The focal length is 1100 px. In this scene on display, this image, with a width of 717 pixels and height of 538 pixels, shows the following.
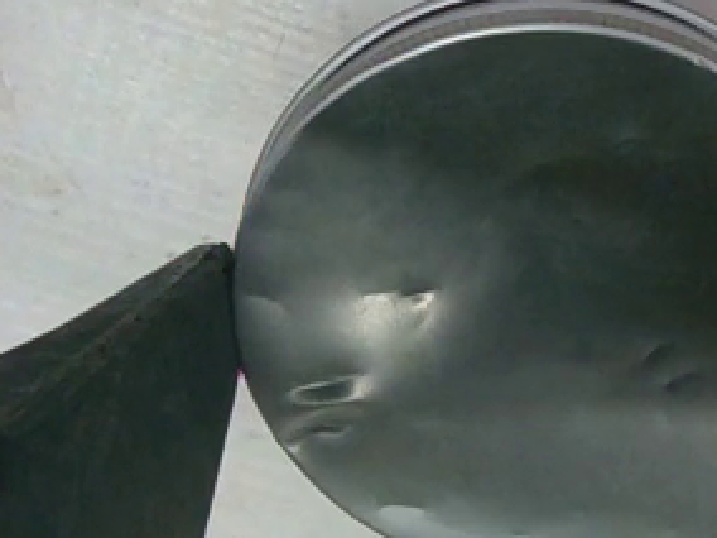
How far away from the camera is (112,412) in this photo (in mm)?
112

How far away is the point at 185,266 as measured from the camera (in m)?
0.14

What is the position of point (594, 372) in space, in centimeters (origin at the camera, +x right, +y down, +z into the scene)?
(3.0, 1.3, 13.8)

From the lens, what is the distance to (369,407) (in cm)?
14.7

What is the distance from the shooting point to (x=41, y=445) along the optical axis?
98mm

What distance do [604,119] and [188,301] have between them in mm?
52

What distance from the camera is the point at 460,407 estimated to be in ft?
0.47

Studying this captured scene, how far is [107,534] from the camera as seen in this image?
0.368 feet

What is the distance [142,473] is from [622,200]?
2.38 inches

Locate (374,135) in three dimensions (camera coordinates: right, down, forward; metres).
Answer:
(0.002, -0.016, 0.133)

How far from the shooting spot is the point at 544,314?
0.447 ft

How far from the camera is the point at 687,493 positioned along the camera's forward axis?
143mm

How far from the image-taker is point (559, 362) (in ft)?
0.46

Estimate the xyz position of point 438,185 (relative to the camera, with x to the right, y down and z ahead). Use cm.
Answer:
(1.0, -1.0, 13.3)
